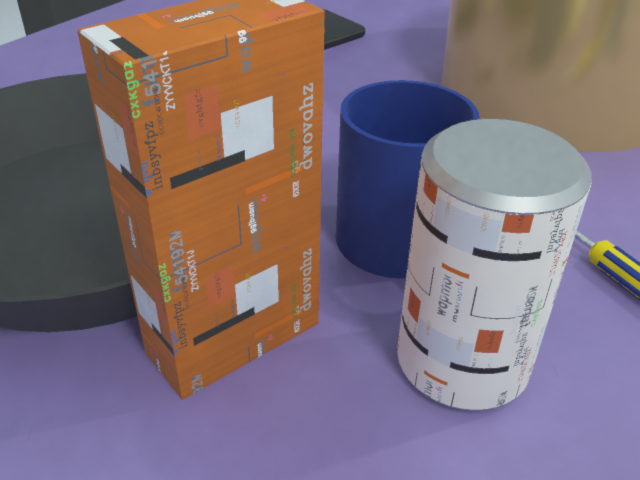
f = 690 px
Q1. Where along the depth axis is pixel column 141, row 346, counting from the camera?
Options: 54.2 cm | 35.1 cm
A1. 35.1 cm

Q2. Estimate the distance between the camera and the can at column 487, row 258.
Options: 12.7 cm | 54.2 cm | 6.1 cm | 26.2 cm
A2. 26.2 cm

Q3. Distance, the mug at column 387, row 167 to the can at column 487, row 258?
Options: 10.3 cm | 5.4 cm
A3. 10.3 cm

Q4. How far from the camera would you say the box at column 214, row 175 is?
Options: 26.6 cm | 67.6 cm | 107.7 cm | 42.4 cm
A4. 26.6 cm

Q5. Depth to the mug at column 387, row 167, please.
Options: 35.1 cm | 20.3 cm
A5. 35.1 cm

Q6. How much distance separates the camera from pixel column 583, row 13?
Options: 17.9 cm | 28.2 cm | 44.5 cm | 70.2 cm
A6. 44.5 cm

